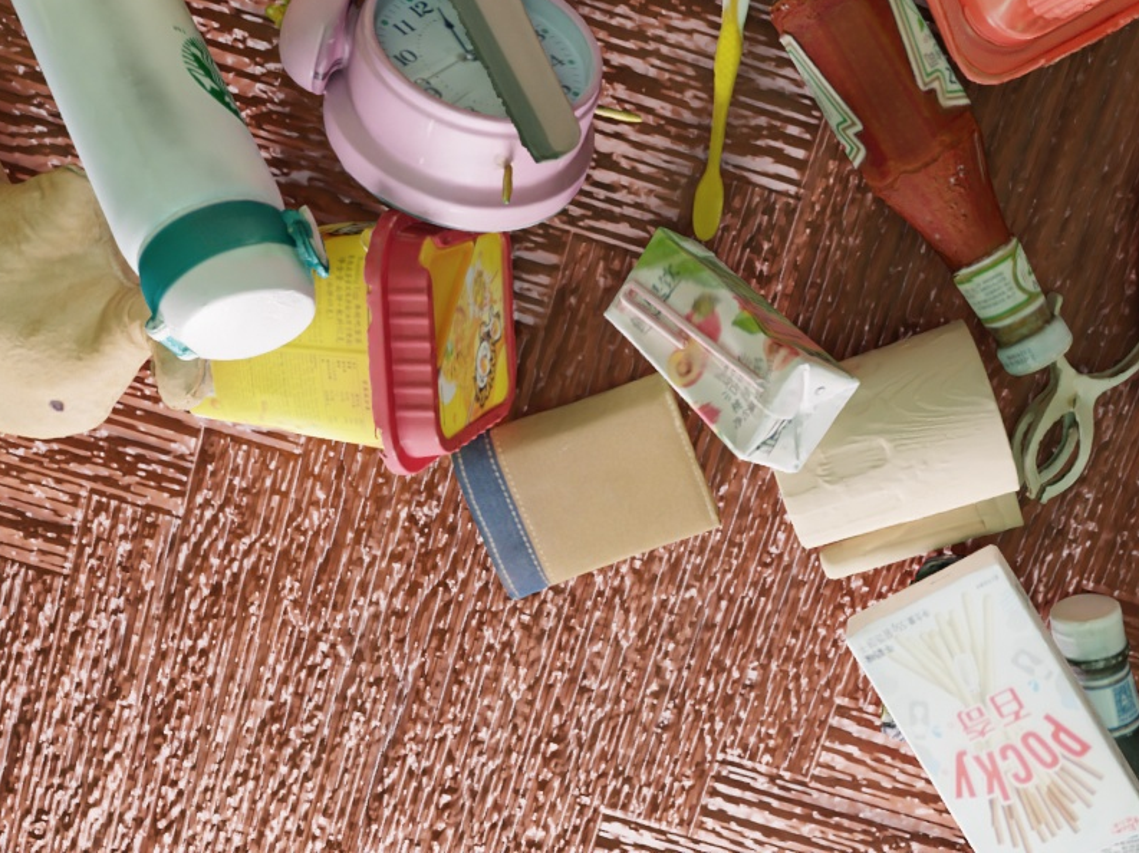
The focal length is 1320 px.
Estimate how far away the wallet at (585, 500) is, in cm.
65.3
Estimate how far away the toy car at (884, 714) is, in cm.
66.9
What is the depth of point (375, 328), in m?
0.54
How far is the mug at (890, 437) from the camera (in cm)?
63.1
